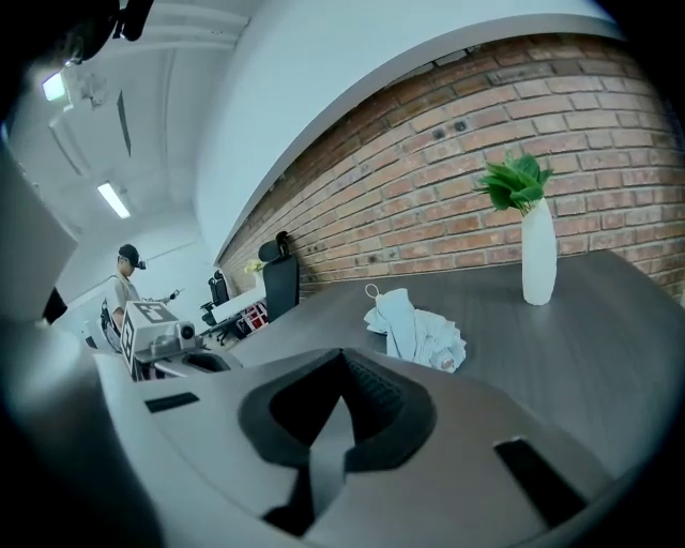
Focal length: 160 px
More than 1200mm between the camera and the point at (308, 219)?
No
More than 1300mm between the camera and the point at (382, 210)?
No
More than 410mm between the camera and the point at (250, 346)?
Yes
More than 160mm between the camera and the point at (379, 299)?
Yes
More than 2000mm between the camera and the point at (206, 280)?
Yes
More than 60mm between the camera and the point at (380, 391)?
Yes
